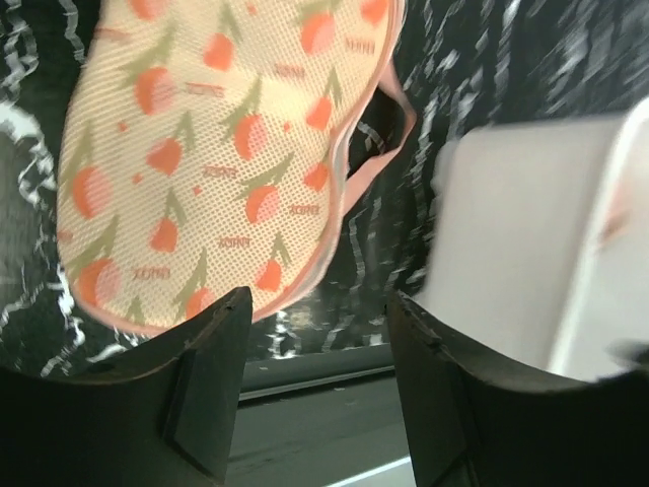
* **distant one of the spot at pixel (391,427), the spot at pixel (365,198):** The spot at pixel (391,427).
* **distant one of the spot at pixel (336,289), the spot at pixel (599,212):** The spot at pixel (336,289).
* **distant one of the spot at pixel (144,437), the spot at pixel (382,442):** The spot at pixel (382,442).
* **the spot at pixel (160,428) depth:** 7.4 cm.
